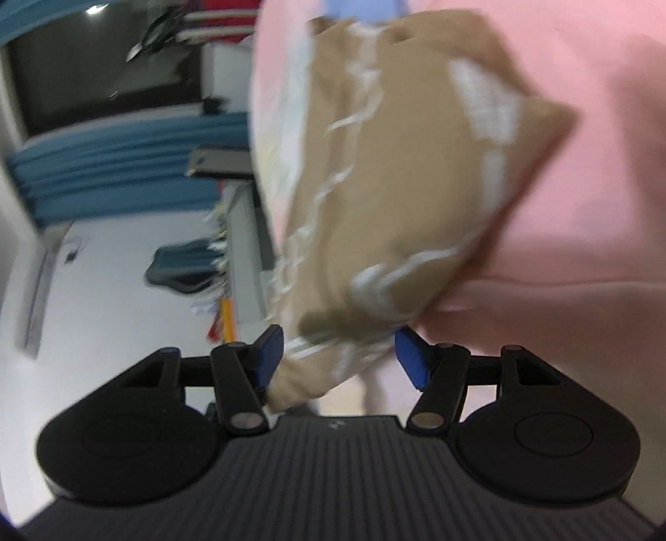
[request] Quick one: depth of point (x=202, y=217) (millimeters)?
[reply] The camera is 2020 millimeters from point (x=202, y=217).
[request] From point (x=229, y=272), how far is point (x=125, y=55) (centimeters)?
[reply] Around 149.7 centimeters, point to point.
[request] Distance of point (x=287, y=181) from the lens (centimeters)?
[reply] 46.7 centimeters from the camera.
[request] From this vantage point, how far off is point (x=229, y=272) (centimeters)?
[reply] Estimated at 138.8 centimeters.
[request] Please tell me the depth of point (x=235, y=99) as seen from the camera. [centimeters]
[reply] Maybe 159.6 centimeters.
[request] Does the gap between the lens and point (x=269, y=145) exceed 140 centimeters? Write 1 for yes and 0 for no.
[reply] 0
